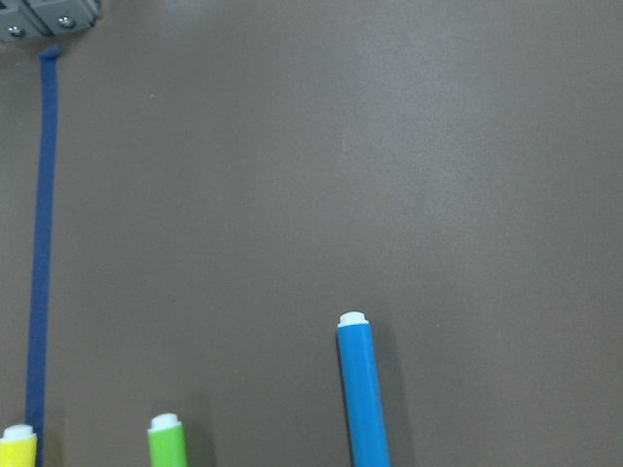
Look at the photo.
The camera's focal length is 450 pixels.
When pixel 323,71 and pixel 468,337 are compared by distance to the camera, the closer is pixel 468,337.
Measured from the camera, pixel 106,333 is 23.6 centimeters away.
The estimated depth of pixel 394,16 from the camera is 27.7 centimeters.
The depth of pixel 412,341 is 22.0 centimeters.
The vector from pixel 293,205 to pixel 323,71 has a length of 8.7 centimeters.
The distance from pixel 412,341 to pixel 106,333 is 15.8 centimeters.
